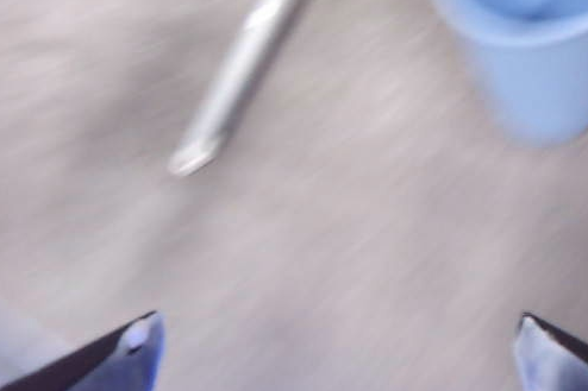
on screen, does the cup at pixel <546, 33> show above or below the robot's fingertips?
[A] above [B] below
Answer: [A]
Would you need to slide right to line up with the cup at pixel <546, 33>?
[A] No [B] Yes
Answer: [B]
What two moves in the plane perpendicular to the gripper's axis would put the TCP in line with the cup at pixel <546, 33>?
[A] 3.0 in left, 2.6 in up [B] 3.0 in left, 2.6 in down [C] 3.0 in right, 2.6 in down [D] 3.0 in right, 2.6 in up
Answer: [D]
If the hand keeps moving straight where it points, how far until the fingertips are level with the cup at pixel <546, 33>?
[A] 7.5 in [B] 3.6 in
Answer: [B]
